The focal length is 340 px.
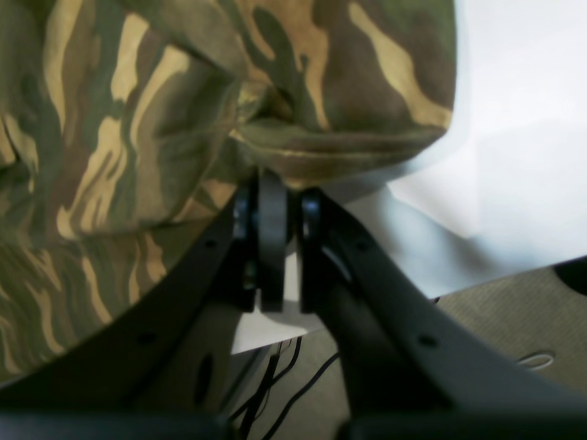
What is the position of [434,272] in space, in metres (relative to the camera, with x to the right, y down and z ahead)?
(0.052, 0.019, 0.125)

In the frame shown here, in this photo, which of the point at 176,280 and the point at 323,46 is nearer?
the point at 176,280

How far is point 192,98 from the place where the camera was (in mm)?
116

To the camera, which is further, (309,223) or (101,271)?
(101,271)

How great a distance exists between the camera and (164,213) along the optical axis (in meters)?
0.131

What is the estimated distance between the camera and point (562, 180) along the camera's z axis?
0.330ft

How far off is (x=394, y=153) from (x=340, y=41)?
1.38 inches

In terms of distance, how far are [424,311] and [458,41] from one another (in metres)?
0.078

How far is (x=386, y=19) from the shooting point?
9.2 centimetres

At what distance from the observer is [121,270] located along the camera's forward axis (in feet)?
0.505

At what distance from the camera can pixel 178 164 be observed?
0.124 meters

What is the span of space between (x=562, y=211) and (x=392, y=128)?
0.193 feet

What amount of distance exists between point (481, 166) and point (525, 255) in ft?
0.110

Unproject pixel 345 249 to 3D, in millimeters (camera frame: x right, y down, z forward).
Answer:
(12, 7, 80)

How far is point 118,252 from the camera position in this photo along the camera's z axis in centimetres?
15.2

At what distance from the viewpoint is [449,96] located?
0.096 m

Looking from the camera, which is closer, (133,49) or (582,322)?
(133,49)

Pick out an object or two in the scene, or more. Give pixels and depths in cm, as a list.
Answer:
- t-shirt [137, 122]: 12.6 cm
